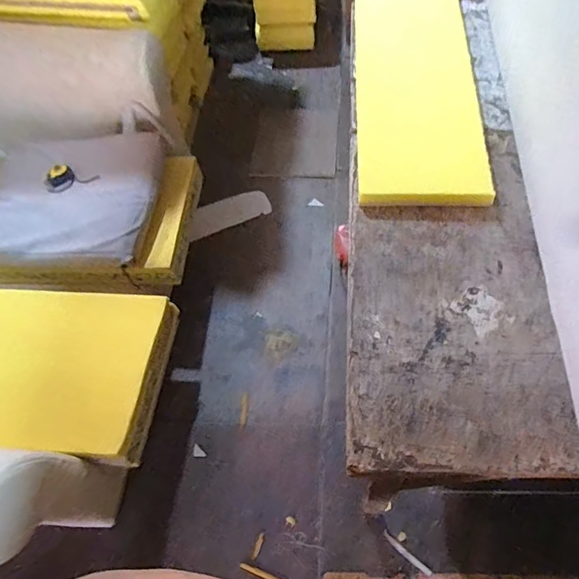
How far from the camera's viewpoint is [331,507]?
4.154 ft

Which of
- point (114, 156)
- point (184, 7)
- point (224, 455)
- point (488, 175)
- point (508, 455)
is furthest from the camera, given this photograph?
point (184, 7)

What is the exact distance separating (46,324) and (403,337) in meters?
1.13

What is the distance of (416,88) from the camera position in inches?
46.47

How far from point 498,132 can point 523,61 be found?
0.540 ft

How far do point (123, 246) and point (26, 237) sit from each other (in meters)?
0.32

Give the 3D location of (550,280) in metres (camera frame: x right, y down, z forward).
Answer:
(0.523, -0.020, 0.836)

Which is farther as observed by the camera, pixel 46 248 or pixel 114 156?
pixel 114 156

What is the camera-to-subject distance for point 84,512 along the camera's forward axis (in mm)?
1229

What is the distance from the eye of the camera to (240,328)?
171.5cm

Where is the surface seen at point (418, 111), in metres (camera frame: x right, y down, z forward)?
(0.319, -0.416, 1.126)

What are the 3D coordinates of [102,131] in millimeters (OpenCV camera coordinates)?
(-643, -532, 1833)

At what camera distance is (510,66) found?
3.799 feet

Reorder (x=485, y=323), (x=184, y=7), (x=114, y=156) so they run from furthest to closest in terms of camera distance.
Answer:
(x=184, y=7), (x=114, y=156), (x=485, y=323)

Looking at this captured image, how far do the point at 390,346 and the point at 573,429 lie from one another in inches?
13.85

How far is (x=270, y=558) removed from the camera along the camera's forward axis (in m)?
1.23

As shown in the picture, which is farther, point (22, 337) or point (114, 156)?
point (114, 156)

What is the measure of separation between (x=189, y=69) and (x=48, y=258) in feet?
3.85

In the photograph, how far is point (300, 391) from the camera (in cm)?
153.1

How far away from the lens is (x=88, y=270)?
1.50 m

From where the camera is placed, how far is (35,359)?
1423mm

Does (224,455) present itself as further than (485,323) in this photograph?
Yes

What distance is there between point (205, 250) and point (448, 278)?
3.632 ft
